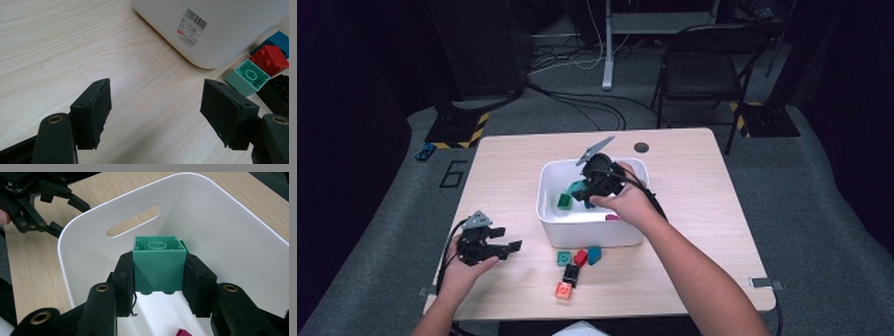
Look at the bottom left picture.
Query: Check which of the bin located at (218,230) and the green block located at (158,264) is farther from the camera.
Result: the bin
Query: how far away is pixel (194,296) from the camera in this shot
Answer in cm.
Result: 7.8 cm
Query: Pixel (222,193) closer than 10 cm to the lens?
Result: no
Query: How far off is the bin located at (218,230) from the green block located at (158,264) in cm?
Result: 13.9 cm
